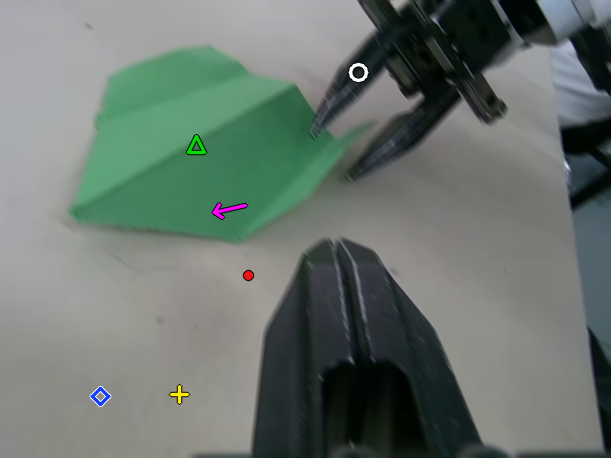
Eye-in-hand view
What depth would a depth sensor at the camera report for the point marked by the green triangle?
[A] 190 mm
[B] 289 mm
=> [A]
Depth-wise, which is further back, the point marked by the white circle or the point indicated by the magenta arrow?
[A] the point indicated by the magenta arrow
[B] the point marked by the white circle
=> [B]
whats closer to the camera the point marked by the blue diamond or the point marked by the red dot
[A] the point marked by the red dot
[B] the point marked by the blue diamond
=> [B]
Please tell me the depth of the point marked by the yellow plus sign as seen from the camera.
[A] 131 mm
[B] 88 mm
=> [A]
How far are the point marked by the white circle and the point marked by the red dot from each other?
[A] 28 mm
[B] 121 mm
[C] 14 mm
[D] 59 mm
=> [B]
